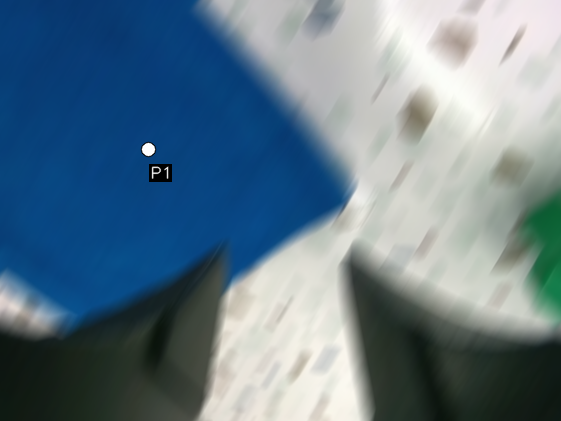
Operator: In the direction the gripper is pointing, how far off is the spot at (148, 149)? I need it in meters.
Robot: 0.087m
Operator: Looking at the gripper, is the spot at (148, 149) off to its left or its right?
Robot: left
